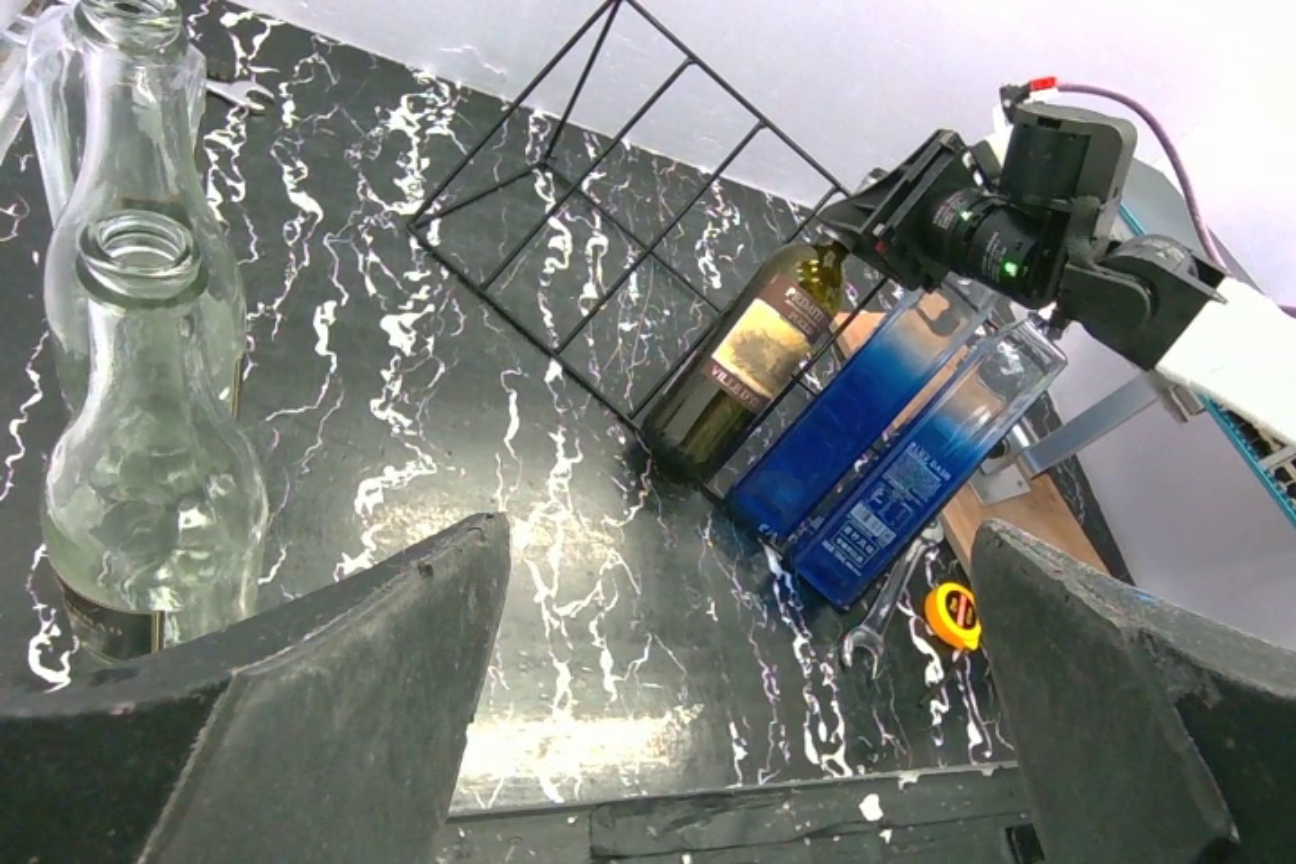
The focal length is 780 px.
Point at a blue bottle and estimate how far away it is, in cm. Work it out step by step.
Location: (1003, 373)
Endpoints: (901, 436), (958, 488)
Apparent size = sqrt((958 - 901)**2 + (488 - 436)**2) = 77 px
Physical size ~ 6.3 cm
Depth = focal length * physical size / apparent size = 780 * 6.3 / 77 = 63.8 cm
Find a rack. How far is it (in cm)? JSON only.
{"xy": [548, 171], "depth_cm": 80.1}
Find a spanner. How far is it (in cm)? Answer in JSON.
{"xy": [866, 638], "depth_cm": 68.0}
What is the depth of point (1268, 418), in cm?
44.1
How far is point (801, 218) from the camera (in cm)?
100.8
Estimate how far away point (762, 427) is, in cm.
75.8
